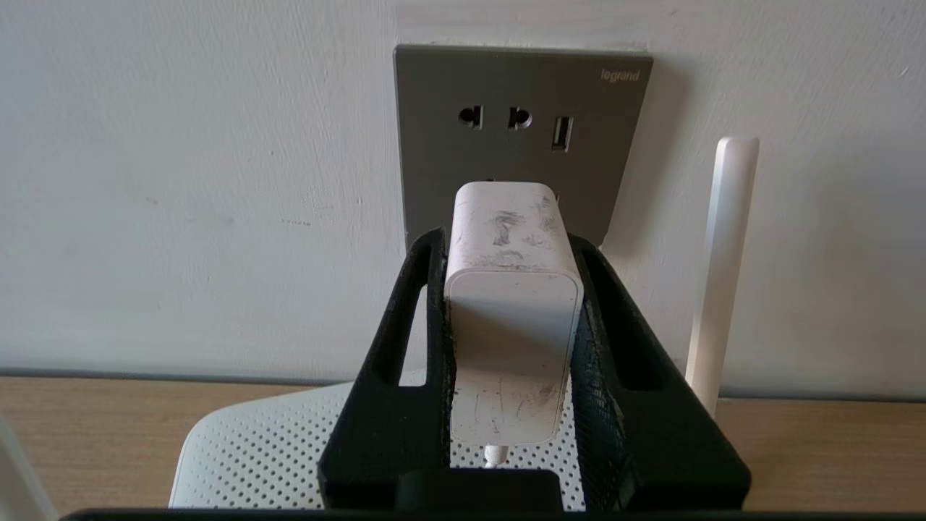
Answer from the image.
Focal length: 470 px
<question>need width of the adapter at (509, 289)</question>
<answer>3 cm.</answer>
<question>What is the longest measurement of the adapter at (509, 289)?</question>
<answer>7 cm.</answer>
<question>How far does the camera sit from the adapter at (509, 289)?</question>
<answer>10 cm.</answer>
